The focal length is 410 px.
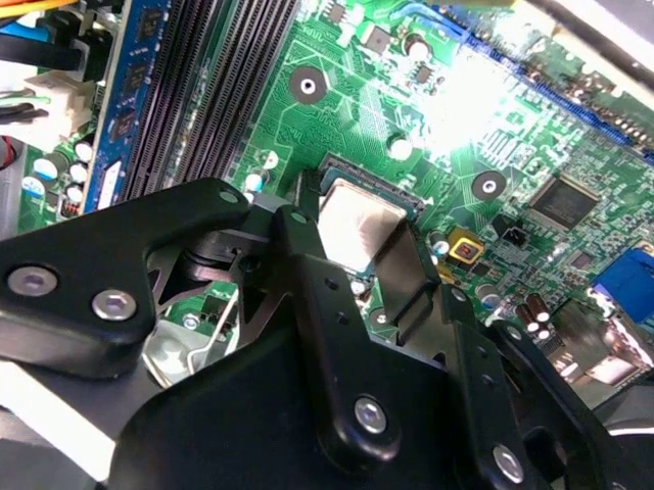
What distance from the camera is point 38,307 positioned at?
0.058 meters

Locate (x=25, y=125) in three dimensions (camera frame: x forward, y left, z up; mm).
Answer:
(114, 86, 34)

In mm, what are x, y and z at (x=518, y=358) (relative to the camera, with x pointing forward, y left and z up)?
(111, -53, -32)

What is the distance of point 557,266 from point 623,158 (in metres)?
0.048

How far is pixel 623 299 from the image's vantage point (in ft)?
0.509

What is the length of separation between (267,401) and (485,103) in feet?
0.384

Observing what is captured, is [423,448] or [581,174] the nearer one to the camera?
[423,448]

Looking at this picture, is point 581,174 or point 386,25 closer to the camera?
point 386,25

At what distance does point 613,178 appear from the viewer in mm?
145

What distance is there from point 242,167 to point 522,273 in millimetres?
122

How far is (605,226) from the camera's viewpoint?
6.14 inches

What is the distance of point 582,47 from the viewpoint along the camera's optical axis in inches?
2.35

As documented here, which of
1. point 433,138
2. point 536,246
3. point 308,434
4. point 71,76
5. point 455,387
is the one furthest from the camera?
point 536,246

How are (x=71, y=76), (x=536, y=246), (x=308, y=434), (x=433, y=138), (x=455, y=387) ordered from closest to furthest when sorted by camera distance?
(x=308, y=434)
(x=455, y=387)
(x=71, y=76)
(x=433, y=138)
(x=536, y=246)

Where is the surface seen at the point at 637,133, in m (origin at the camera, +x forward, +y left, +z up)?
(0.096, -0.075, 0.026)

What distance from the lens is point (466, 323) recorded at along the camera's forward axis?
109 mm

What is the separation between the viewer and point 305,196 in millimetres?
128

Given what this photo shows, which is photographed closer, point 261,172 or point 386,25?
point 386,25

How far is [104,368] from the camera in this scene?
62mm

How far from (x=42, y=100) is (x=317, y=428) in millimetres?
115

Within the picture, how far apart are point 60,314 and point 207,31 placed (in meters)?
0.095

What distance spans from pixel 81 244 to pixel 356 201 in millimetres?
94

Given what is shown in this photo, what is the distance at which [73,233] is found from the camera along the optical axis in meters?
0.073
